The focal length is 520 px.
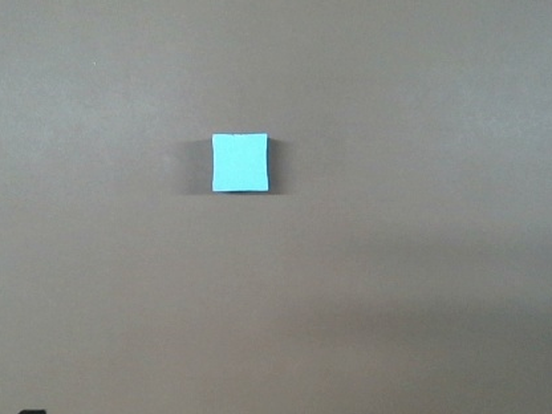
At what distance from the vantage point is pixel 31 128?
0.596 metres

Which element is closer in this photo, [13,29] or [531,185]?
[13,29]

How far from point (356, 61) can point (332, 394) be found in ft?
1.316

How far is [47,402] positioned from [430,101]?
1.958 ft

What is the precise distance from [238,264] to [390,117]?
0.248 meters

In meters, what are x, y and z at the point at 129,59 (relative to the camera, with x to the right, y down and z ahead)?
(-0.171, -0.171, 0.598)

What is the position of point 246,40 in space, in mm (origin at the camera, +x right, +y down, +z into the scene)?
(-35, -190, 604)

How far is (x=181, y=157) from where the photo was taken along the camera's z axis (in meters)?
0.608

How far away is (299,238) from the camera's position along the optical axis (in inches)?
24.45

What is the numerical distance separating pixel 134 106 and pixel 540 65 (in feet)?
1.534

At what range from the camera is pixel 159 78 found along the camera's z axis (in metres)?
0.601

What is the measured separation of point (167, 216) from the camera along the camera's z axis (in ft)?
2.005

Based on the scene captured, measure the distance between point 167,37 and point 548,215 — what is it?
49.2cm

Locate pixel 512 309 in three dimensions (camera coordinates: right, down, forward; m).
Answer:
(0.286, 0.126, 0.639)

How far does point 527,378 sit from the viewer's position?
0.645m

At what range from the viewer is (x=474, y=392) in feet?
2.108

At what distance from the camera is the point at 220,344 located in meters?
0.623

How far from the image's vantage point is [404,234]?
627 mm

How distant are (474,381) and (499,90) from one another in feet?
1.145
